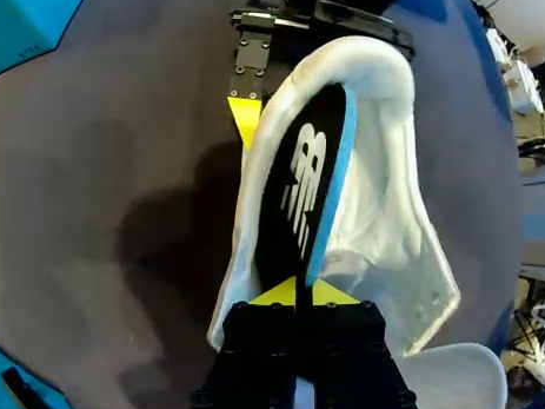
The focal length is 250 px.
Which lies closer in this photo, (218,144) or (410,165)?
(410,165)

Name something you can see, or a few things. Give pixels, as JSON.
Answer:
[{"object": "black insole", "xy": [301, 183]}, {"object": "shoe", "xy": [384, 213]}]

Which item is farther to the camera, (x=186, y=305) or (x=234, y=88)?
(x=186, y=305)

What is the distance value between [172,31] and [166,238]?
0.617 ft

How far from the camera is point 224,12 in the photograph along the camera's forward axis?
0.616ft

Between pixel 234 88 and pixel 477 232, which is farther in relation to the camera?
pixel 477 232

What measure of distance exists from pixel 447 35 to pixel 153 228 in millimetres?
419

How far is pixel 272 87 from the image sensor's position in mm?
191

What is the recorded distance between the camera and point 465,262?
210 mm

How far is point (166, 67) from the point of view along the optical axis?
0.594ft

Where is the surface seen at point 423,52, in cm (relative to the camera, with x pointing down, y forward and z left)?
(-17.9, 21.3, -17.4)

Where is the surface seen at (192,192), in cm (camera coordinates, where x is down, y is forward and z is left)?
(-0.8, 18.2, 6.1)

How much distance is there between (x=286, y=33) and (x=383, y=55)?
0.312 ft

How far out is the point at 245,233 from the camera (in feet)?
0.369

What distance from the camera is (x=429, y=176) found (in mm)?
206

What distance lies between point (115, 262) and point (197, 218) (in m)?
0.083

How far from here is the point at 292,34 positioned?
140mm

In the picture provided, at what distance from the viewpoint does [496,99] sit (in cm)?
23.0
